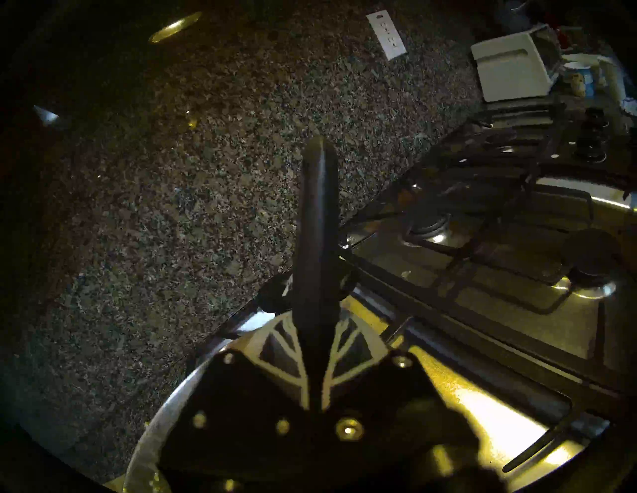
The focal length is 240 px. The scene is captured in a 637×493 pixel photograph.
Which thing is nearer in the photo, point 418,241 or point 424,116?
point 418,241

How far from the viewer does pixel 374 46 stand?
472 millimetres

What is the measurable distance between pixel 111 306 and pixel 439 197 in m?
0.586

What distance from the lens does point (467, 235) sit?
300 millimetres

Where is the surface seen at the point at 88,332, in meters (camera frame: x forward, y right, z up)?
(0.359, -0.403, -0.158)

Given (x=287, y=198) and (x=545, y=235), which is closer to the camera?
(x=545, y=235)

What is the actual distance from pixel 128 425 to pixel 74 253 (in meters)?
0.329

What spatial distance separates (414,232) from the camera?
35.6 cm

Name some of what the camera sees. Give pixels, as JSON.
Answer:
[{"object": "dark handle", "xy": [315, 224]}]

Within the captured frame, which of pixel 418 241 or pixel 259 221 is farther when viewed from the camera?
pixel 259 221

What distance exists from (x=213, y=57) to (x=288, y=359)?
18.56 inches

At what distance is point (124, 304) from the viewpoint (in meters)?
0.381

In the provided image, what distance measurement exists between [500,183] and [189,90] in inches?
19.72

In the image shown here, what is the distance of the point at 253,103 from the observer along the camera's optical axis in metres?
0.403

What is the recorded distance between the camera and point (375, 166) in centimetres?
54.4

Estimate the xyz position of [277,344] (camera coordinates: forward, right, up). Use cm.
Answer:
(9.2, -1.4, -3.9)

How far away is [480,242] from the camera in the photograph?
26.5cm

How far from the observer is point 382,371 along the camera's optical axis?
0.238 feet
